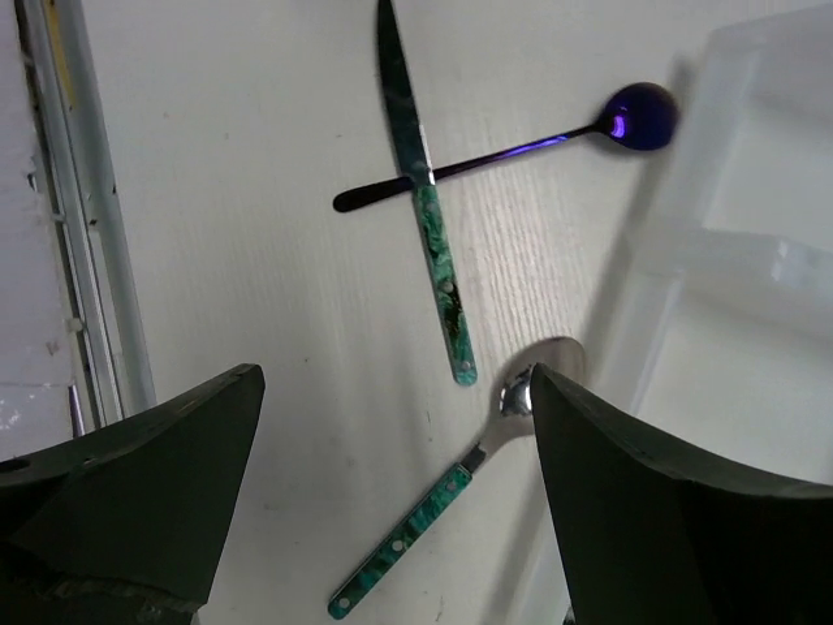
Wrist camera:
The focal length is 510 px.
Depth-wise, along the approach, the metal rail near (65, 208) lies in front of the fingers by 16 centimeters.
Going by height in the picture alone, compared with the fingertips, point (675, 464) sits lower.
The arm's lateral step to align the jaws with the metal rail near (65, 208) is 20 centimeters to the left.
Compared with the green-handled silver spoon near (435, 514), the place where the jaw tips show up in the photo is higher.
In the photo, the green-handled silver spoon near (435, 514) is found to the right of the gripper.
